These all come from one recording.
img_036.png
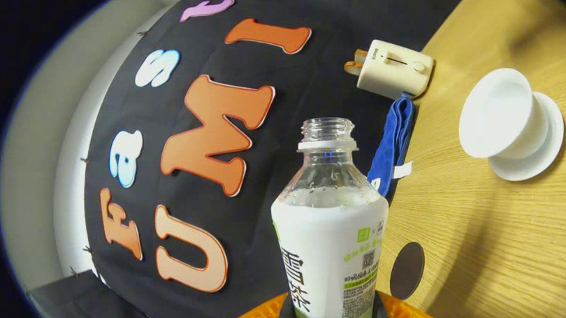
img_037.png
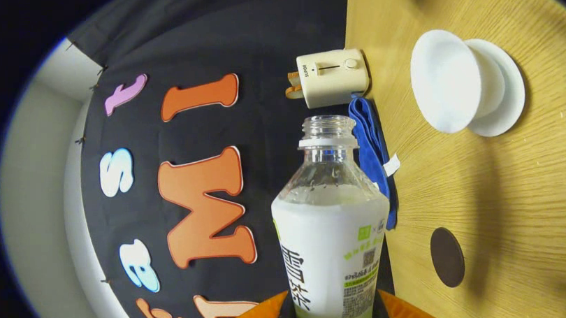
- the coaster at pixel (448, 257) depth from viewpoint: 200mm.
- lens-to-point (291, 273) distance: 98mm.
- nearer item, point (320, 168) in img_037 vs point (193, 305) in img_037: Point (320, 168) in img_037.
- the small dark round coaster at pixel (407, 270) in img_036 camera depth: 230mm.
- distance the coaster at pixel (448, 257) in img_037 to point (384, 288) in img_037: 400mm.
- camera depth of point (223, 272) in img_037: 565mm.
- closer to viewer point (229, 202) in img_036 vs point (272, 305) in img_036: Point (272, 305) in img_036.
